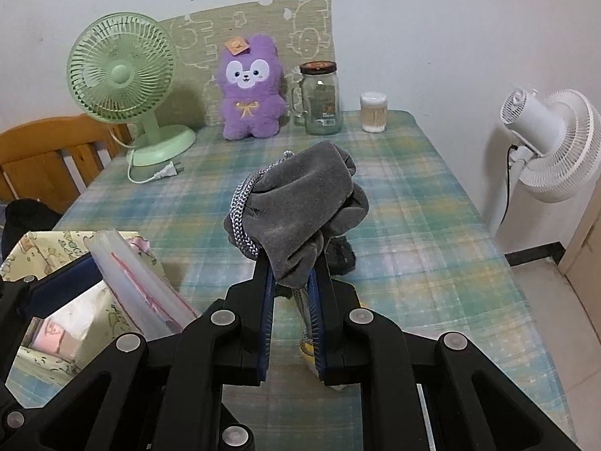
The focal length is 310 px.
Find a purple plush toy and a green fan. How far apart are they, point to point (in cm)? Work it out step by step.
Purple plush toy: pixel (249, 77), depth ~ 59.1 cm
Green fan: pixel (122, 62), depth ~ 45.3 cm
Gap in the image plane ~ 21.3 cm
Depth gap = 59.1 - 45.3 = 13.8 cm
Straight-line distance = sqrt(gap in the image plane**2 + depth gap**2) = sqrt(21.3**2 + 13.8**2) = 25.4 cm
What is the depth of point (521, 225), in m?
0.910
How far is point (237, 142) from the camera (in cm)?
63.4
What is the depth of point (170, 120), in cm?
73.6
